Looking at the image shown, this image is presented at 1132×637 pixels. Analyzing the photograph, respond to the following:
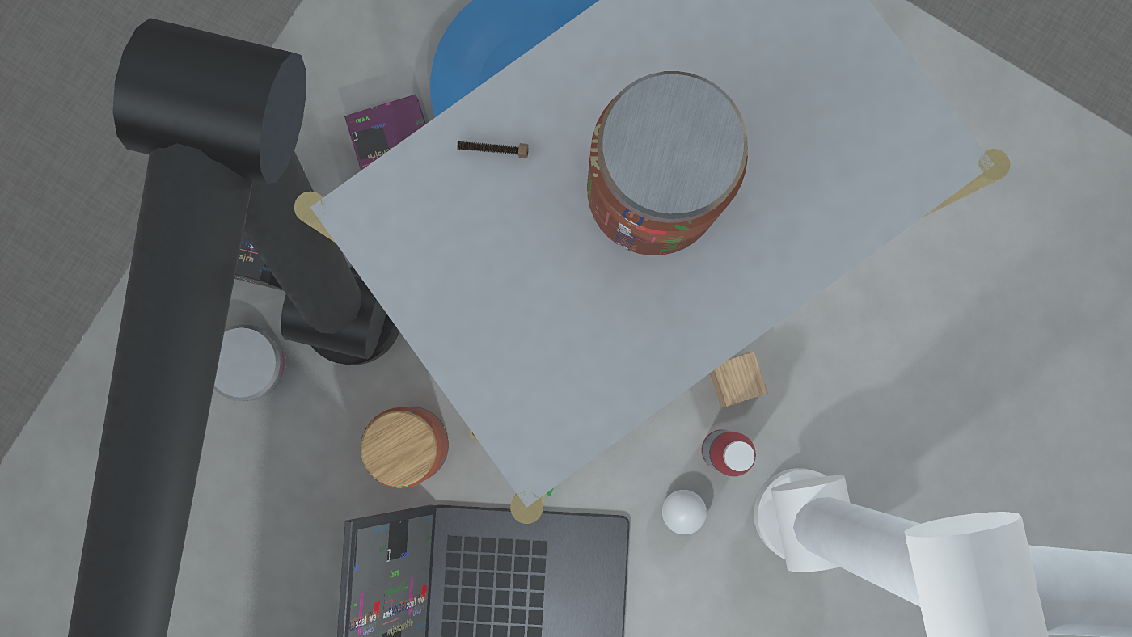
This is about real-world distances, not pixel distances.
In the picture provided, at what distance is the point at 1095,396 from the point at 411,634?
80.9 cm

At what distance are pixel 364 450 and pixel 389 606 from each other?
0.530 ft

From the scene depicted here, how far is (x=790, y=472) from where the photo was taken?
1.274 m

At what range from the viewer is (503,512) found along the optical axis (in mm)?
1291

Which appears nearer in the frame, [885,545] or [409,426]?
[885,545]

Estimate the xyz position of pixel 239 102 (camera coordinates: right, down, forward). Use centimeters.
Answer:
(-19.1, -12.7, 67.6)

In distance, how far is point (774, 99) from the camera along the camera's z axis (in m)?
0.613

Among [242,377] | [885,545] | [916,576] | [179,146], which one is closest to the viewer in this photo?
[179,146]

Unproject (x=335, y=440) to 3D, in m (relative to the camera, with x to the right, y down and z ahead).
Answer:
(-0.260, 0.139, 1.308)

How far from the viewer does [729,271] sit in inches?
23.89

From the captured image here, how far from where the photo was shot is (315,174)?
52.29 inches

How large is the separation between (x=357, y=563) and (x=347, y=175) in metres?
0.457

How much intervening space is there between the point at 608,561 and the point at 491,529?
0.445 feet

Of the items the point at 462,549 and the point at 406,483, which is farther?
the point at 462,549

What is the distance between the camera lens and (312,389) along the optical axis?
1312 mm

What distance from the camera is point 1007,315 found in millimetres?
1317

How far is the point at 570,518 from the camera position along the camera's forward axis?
1290 millimetres
